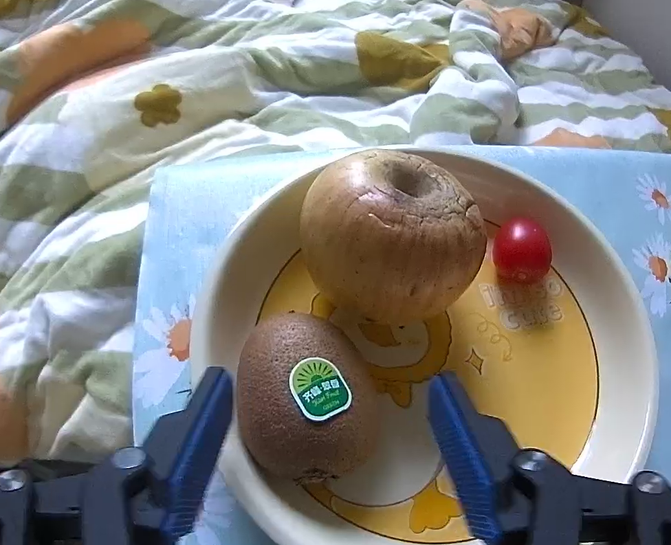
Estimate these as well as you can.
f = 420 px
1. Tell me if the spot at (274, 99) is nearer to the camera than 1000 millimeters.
Yes.
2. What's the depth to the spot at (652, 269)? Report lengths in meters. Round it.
~0.22 meters.
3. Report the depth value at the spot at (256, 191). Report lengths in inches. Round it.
~9 inches.
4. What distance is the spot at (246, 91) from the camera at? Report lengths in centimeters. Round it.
~54 centimeters.
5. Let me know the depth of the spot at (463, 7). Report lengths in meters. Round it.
~0.68 meters.
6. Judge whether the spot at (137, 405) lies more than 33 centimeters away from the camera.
No.
